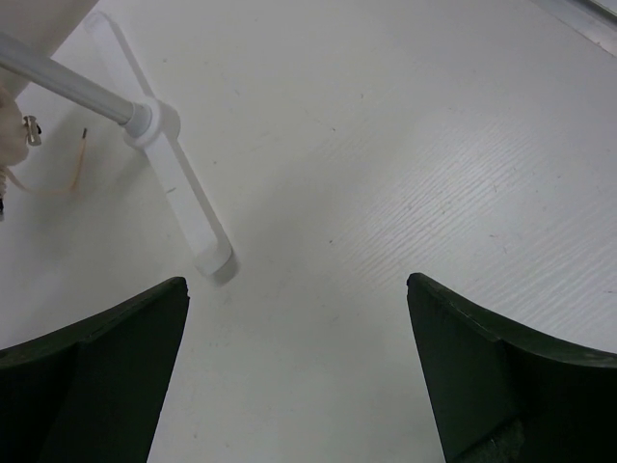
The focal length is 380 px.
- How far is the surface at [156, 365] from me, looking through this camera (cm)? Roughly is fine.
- 12 centimetres
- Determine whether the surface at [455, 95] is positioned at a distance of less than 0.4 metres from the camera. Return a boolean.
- true
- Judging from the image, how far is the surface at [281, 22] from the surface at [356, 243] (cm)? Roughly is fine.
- 24 centimetres
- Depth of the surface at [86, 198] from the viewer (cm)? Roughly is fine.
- 43 centimetres
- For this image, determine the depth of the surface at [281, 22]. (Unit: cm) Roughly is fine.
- 37 centimetres
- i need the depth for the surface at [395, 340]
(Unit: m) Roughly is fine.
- 0.28 metres
